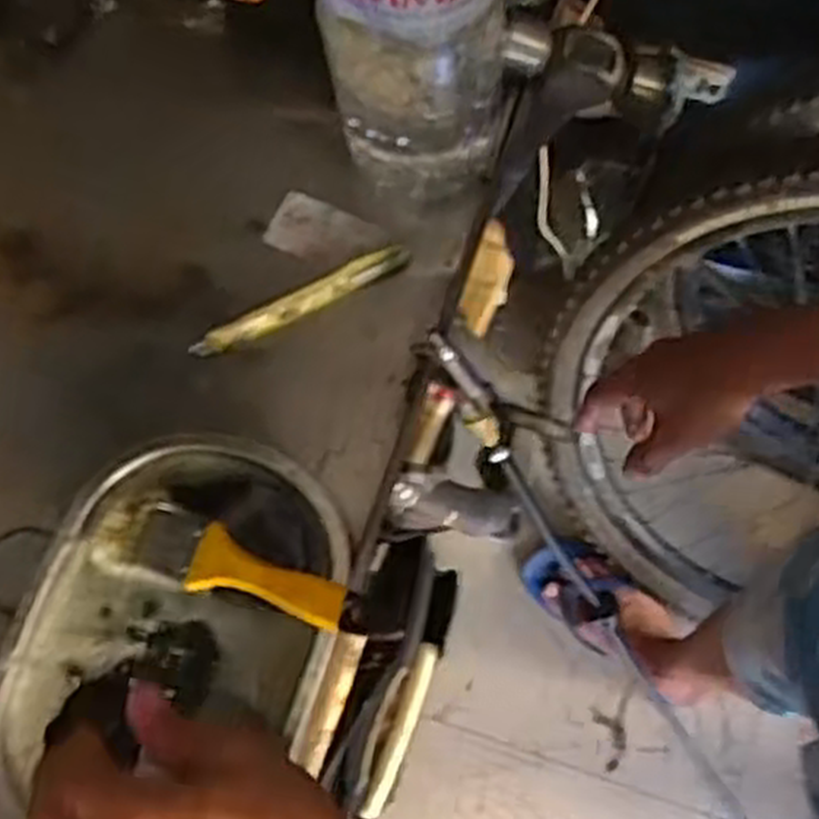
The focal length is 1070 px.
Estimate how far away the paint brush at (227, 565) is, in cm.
55.7
